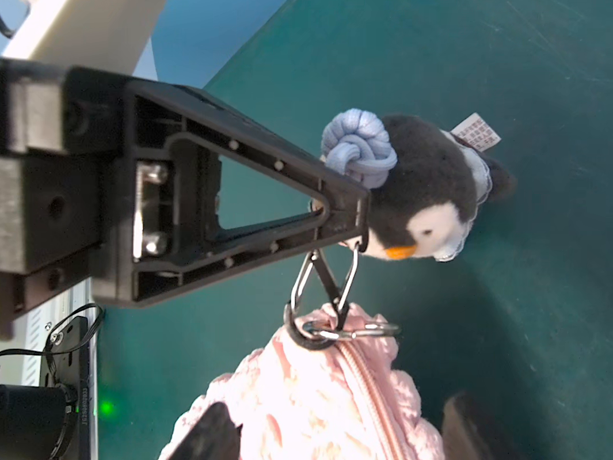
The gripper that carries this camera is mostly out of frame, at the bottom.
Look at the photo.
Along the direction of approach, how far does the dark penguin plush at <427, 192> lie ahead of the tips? approximately 8.5 cm
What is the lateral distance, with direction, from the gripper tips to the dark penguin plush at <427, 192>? right: 4.0 cm
